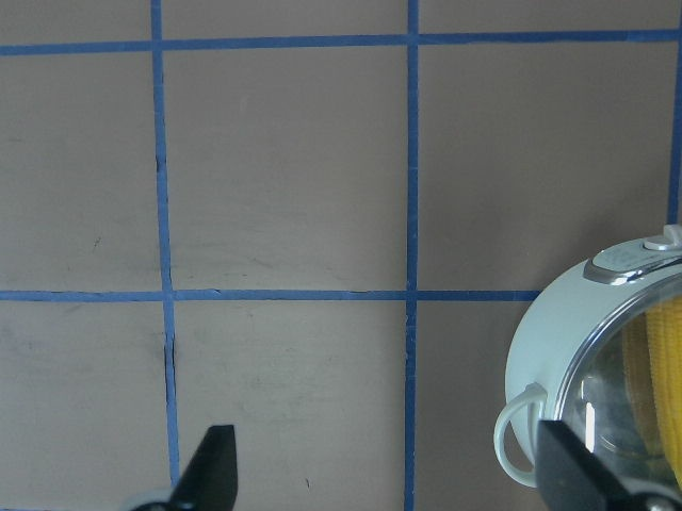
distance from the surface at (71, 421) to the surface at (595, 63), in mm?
617 mm
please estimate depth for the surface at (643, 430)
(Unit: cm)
42 cm
